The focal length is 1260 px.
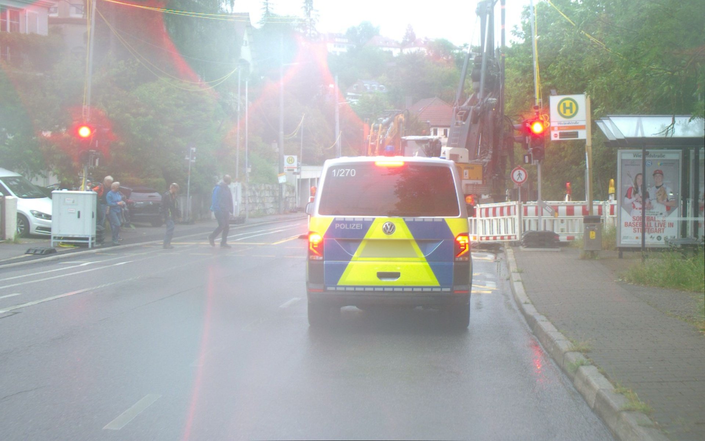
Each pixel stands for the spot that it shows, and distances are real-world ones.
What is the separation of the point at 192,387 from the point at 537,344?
442 centimetres

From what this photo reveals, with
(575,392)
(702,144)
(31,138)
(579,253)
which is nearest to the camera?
(575,392)

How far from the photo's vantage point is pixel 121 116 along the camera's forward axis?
35.6 meters

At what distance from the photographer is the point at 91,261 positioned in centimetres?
2438

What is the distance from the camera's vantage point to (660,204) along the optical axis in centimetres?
2560

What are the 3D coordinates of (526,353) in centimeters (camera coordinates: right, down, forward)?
(170, 131, 1212)

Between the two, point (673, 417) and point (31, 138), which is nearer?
point (673, 417)

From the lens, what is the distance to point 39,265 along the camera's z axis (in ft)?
75.7

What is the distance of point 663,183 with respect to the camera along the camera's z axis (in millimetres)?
25579

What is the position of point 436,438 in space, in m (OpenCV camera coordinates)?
(0.53, 1.36, 7.71)

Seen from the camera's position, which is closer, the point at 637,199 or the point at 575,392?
the point at 575,392

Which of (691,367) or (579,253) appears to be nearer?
(691,367)

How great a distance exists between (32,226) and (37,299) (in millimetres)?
18196

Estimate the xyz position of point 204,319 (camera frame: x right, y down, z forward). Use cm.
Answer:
(-172, 122, 1484)

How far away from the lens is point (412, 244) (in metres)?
15.8

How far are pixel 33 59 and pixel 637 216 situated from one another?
2766 cm

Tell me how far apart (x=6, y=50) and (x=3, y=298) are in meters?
31.5

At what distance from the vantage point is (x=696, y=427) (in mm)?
7290

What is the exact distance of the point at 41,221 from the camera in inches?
1325

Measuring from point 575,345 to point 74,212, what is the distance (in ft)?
68.0

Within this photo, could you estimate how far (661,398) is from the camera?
8380 mm

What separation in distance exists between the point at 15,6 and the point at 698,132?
32154 millimetres

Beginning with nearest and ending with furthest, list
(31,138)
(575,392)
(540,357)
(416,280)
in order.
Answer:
(575,392) → (540,357) → (416,280) → (31,138)
